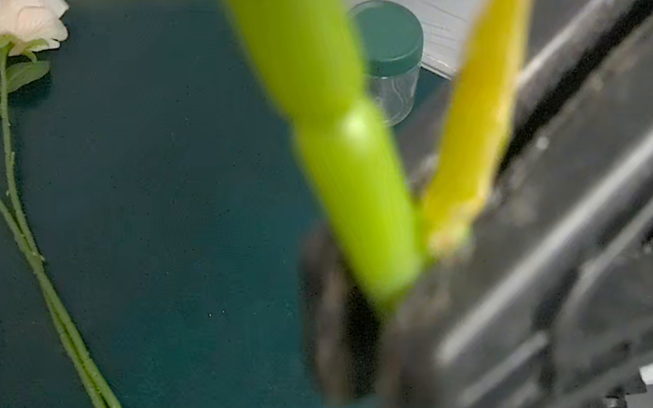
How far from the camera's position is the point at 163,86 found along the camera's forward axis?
663mm

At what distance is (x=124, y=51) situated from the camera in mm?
685

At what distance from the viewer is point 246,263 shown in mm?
571

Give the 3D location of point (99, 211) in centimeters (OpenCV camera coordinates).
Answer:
(-19.2, 0.1, 59.8)

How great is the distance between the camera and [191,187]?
60.8 cm

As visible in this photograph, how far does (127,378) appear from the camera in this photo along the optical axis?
53.2 cm

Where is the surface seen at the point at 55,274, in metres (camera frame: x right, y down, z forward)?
(-0.213, 0.049, 0.574)

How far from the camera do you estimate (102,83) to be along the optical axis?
0.67 metres

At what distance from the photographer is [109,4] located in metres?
0.71

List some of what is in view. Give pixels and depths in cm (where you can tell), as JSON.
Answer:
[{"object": "stem", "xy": [333, 117]}, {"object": "white rose", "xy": [14, 14], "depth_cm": 65.6}]

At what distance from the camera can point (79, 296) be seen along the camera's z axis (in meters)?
0.56
